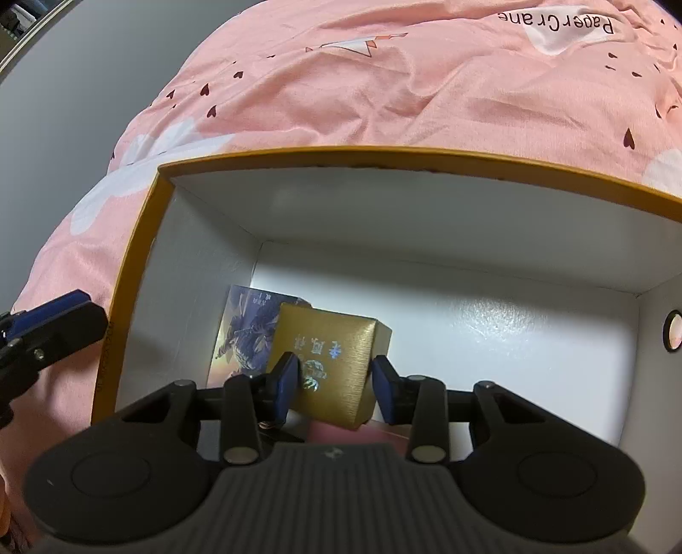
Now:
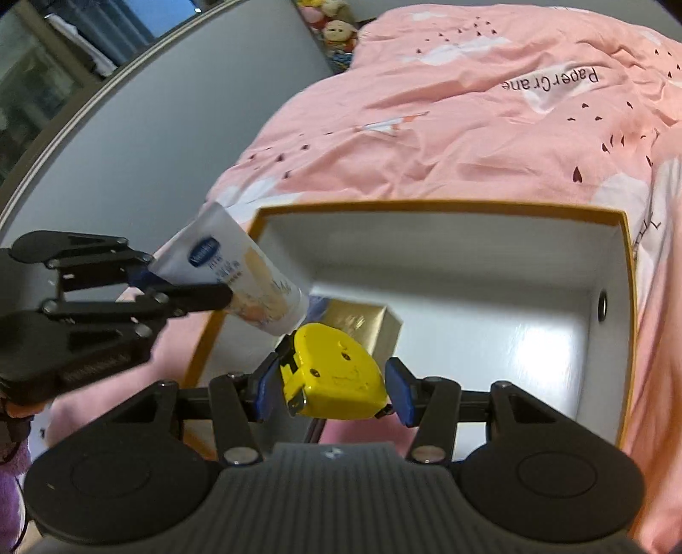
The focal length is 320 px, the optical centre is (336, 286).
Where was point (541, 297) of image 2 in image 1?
[585, 298]
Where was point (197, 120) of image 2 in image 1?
[120, 66]
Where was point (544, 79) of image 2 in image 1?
[551, 17]
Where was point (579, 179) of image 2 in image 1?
[630, 145]
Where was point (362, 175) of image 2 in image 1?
[320, 108]
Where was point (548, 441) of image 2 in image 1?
on the gripper
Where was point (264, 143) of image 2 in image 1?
[186, 78]
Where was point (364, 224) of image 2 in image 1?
[344, 187]
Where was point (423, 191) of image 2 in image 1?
[415, 132]
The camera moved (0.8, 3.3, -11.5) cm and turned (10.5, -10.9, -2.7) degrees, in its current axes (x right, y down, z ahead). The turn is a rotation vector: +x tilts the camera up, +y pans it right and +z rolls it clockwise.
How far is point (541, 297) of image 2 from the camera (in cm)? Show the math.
Match in image 1: (585, 298)
Lens distortion: too large to triangulate
Depth: about 23.8 cm
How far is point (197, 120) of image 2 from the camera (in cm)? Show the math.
Match in image 1: (120, 66)
Lens distortion: too large to triangulate
Depth: about 114.9 cm
